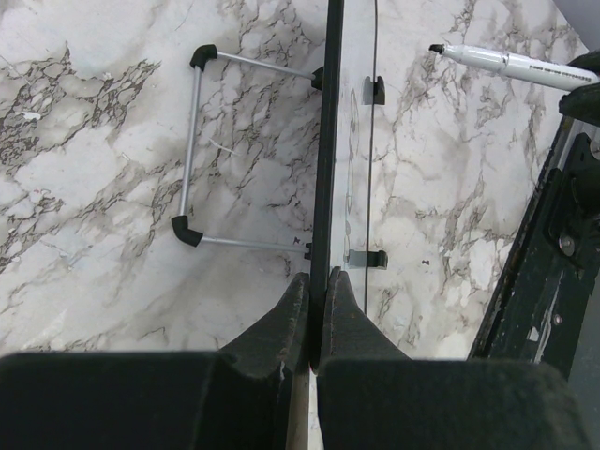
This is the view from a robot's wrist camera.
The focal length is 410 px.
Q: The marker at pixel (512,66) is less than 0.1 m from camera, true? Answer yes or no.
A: No
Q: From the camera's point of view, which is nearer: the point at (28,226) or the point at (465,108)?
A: The point at (28,226)
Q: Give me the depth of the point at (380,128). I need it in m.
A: 0.391 m
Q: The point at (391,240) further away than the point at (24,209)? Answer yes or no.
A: Yes
